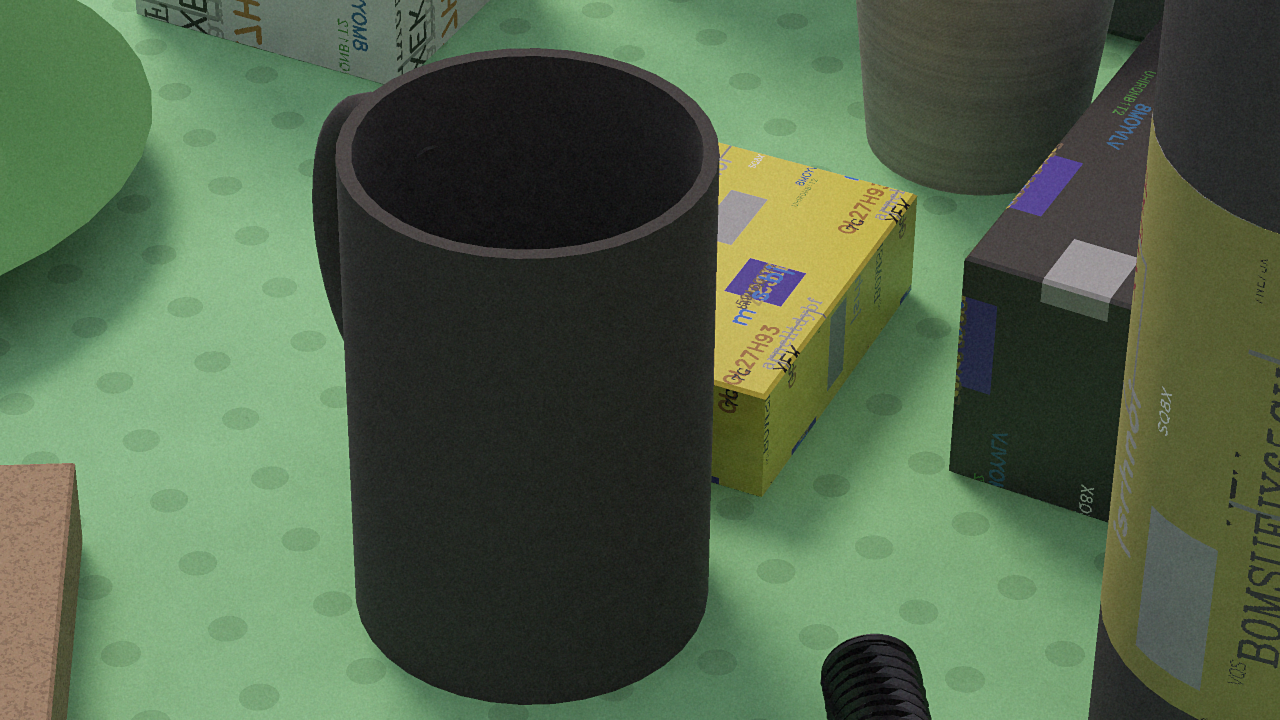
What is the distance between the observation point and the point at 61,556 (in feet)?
2.488

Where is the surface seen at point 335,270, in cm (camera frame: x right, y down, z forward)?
(-6.5, -1.9, 79.7)

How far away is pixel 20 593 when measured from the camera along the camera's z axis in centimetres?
74.9

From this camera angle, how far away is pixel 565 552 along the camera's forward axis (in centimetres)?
73.4

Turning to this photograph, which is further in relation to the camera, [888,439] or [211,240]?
[211,240]

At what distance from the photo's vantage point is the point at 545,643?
2.451ft

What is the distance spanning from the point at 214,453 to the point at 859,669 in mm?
170

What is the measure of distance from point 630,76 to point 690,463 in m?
0.077

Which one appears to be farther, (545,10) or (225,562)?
(545,10)

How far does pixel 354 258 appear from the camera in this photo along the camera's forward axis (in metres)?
0.716

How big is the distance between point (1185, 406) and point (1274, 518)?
2.5cm

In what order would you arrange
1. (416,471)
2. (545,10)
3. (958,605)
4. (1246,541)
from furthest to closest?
(545,10), (958,605), (416,471), (1246,541)

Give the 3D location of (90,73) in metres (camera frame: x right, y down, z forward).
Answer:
(-0.134, -0.070, 0.915)

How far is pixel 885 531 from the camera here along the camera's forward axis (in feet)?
2.632

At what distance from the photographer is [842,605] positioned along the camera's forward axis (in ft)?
2.567

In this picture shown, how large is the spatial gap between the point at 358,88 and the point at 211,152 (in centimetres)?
4.5

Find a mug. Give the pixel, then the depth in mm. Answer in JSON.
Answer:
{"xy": [525, 366], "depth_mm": 706}

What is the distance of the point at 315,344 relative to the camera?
2.804 ft
